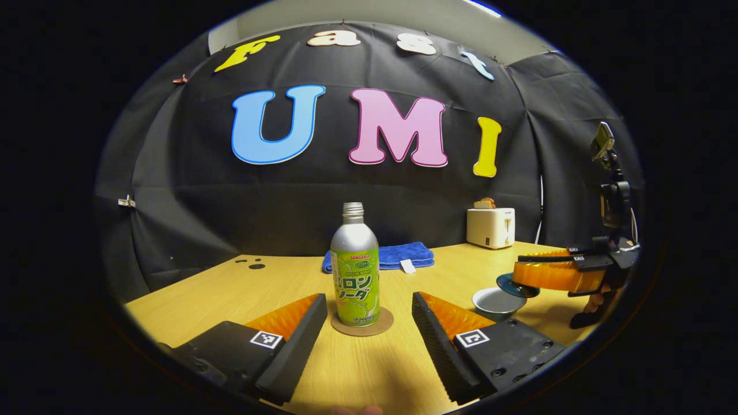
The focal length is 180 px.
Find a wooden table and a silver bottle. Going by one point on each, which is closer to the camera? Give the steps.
Wooden table: pixel (270, 289), depth ~ 33.0 cm
Silver bottle: pixel (355, 271), depth ~ 20.4 cm
Comparison: 20.4 < 33.0
Closer to the camera: silver bottle
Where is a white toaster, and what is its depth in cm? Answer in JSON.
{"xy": [490, 228], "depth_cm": 58.6}
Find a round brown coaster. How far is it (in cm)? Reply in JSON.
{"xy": [384, 320], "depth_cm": 22.8}
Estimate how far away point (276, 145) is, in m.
0.464
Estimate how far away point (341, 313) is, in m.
0.219
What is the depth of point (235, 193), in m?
0.471
